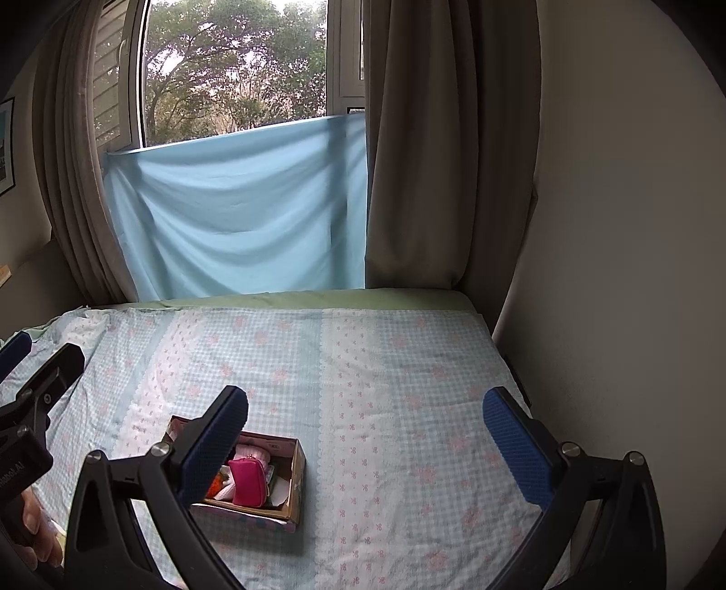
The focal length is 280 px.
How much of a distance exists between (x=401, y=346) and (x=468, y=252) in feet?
1.429

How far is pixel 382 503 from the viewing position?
1.549ft

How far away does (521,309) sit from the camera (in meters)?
0.908

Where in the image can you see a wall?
(613, 227)

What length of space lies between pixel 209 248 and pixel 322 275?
546 mm

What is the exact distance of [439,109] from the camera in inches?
24.05

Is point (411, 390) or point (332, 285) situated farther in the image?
point (332, 285)

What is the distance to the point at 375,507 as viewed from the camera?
46.5 cm

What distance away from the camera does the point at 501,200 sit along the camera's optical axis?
2.625ft

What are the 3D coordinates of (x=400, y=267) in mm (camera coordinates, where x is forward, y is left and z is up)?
(1001, -133, 159)

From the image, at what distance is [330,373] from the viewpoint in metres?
0.739

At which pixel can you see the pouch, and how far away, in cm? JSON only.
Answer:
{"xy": [247, 481], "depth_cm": 42.0}

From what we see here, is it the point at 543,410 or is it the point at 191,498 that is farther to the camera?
the point at 543,410

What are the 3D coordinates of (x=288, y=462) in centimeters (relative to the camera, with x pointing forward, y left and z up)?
(53.4, 16.6, -33.6)

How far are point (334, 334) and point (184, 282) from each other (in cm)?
91.7

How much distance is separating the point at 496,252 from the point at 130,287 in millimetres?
1635

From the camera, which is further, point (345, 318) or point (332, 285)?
point (332, 285)

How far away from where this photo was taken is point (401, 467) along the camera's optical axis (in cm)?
53.6

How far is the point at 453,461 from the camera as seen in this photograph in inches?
21.10

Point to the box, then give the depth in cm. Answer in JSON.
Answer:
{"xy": [297, 477], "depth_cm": 45.5}
